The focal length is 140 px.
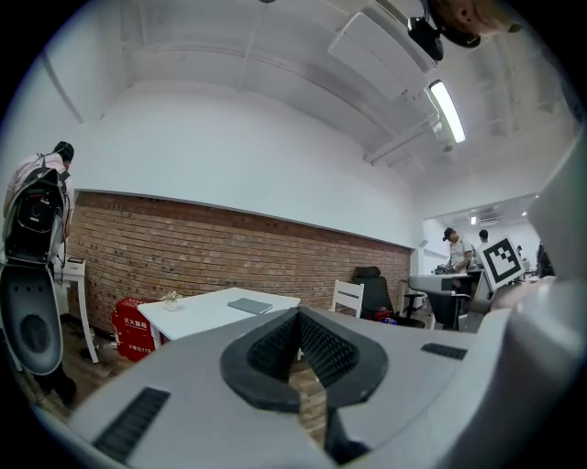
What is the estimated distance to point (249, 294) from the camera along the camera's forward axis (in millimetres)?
973

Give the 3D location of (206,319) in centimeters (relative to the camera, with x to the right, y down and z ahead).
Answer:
(-37.9, 36.0, 48.4)

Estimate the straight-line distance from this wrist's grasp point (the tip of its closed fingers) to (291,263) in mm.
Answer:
1303

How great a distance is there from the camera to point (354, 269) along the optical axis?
68.92 inches

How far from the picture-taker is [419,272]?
2.333m

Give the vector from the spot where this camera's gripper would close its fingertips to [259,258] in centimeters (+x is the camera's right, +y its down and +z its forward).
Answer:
(-34.3, 16.3, 115.4)

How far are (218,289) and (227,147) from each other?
1.315m

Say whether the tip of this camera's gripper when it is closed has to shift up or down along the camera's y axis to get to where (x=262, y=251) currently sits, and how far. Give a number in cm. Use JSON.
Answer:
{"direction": "down", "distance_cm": 9.6}

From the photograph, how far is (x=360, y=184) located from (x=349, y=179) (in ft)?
0.753

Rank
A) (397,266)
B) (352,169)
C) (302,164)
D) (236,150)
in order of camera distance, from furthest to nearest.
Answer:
(397,266), (352,169), (302,164), (236,150)

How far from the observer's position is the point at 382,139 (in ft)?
6.259

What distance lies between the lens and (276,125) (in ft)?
4.558

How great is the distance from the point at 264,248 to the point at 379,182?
220.2 cm

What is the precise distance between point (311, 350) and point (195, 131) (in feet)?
5.741

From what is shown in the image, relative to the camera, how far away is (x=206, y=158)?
3.393 ft

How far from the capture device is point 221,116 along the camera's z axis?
1.119 m

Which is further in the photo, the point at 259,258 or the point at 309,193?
the point at 309,193

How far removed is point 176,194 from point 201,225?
33.9 centimetres

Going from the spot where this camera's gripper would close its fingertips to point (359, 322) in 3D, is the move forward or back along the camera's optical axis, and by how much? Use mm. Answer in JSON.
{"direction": "back", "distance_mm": 31}

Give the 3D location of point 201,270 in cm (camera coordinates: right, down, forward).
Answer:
(-79.9, 29.9, 103.6)

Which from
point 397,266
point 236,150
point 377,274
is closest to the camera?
point 236,150

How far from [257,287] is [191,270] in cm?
60.2

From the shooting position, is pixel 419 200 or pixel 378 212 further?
pixel 419 200

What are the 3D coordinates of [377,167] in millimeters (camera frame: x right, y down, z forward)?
(1520, -1269, 2179)

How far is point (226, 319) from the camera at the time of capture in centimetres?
52.7

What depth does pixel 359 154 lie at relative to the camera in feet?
6.564

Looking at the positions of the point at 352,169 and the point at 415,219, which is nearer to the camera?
the point at 352,169
